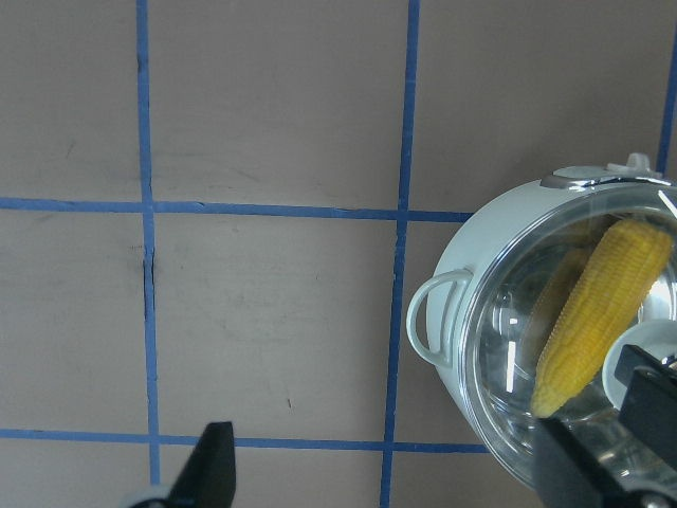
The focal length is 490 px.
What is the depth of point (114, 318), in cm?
47.5
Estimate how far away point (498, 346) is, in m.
0.438
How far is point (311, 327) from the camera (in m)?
0.477
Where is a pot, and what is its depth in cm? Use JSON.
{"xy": [497, 265], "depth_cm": 33.1}
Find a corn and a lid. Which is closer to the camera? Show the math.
Corn: pixel (630, 254), depth: about 37.5 cm
Lid: pixel (523, 293), depth: about 44.1 cm
Compare the depths: 37.5 < 44.1
Closer to the camera: corn
